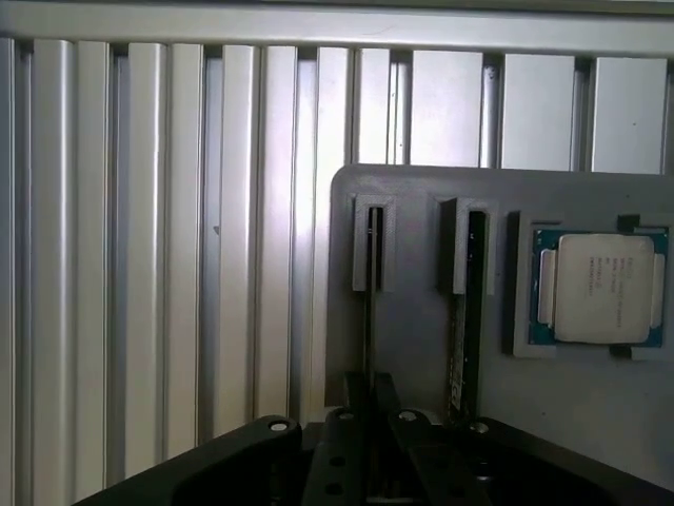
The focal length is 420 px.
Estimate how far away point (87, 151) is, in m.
0.177
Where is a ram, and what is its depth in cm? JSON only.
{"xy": [371, 285], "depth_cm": 14.9}
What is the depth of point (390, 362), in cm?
17.1
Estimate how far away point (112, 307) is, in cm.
18.1
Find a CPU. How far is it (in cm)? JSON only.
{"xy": [601, 287], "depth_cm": 15.7}
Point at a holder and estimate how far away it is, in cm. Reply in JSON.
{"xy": [420, 317], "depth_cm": 17.1}
